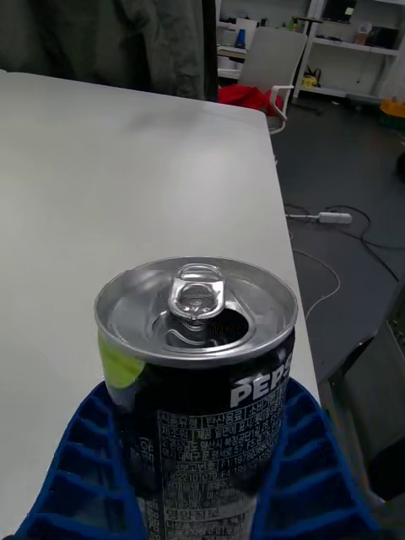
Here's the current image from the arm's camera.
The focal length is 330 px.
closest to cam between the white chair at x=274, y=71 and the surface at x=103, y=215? The surface at x=103, y=215.
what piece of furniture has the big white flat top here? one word Table
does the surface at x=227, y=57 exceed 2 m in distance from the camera Yes.
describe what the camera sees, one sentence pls A black Pepsi can is between two blue gripper fingers by a white table, with a chair, shelves and cables on the floor in the background.
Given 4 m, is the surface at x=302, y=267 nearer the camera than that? Yes.
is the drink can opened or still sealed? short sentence The can is opened.
